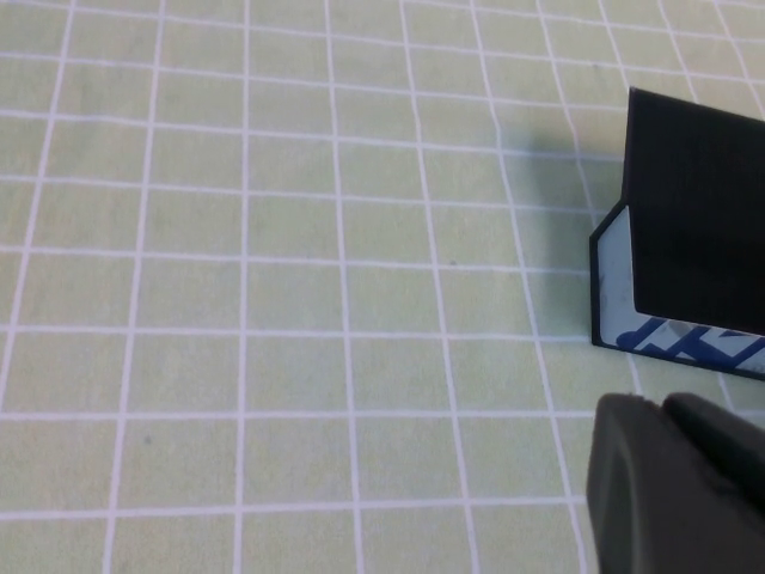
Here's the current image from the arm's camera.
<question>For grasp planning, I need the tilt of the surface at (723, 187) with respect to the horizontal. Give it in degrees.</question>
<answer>7 deg.</answer>
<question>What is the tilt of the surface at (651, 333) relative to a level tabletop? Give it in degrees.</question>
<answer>90 deg.</answer>
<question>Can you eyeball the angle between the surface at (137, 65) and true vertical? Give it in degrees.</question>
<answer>90 deg.</answer>
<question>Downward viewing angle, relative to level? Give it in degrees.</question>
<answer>58 deg.</answer>
